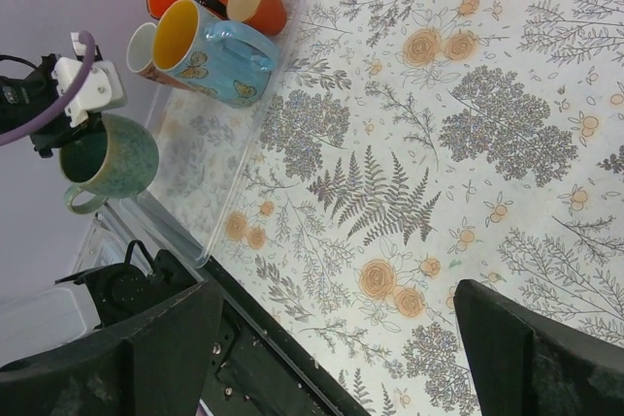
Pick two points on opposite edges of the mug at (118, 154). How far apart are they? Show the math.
True size ~ 11.3 cm
Opposite edges: (65, 176), (153, 140)
Size in pixels = sqrt((153 - 65)**2 + (176 - 140)**2) = 95 px
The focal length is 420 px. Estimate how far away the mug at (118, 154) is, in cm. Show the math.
Depth = focal length * true size / size in pixels = 420 * 11.3 / 95 = 50.0 cm
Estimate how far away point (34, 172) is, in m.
0.64
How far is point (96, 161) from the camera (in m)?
0.54
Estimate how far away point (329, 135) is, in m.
0.47
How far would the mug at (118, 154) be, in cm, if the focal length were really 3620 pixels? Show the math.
Depth = focal length * true size / size in pixels = 3620 * 11.3 / 95 = 430.6 cm
